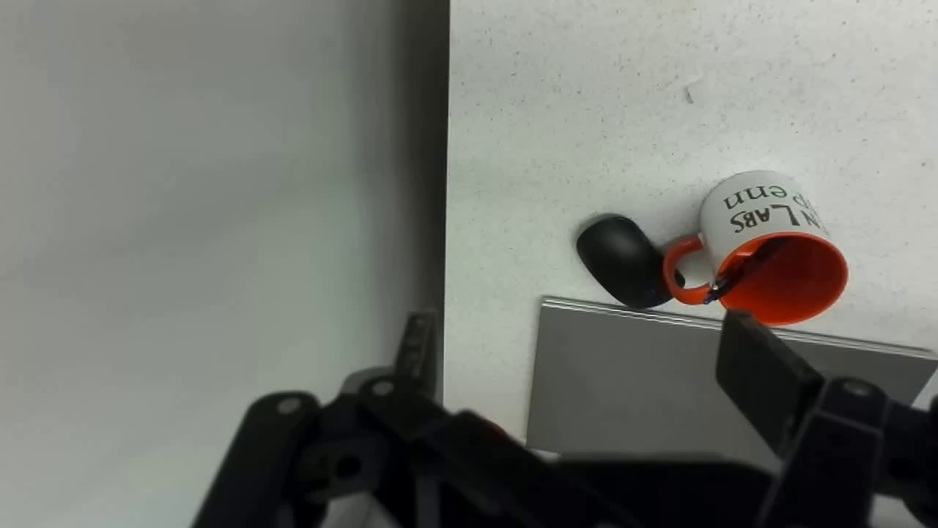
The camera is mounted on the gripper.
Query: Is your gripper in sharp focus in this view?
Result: No, the gripper looks dark and rather blurry at the bottom of the view.
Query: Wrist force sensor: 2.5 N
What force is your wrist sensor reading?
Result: My wrist force sensor is reading 2.5 N.
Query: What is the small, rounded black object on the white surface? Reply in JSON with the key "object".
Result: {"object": "computer mouse"}
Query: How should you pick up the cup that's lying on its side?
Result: Gently, keeping its contents from sliding out.
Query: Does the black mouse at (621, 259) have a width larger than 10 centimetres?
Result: no
